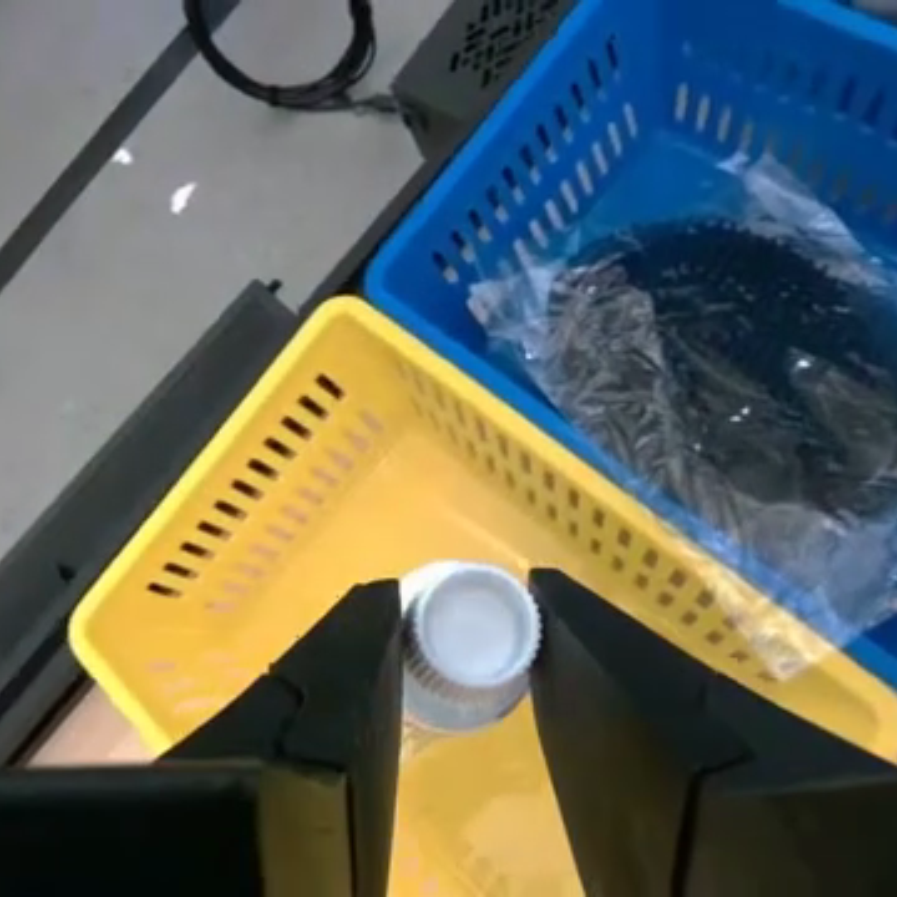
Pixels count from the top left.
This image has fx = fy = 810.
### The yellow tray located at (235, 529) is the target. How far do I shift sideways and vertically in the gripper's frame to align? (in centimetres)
It's 5.1 cm to the left and 3.8 cm down in the gripper's frame.

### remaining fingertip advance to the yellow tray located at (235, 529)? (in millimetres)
It's 102 mm.

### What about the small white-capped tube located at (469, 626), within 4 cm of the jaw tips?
yes

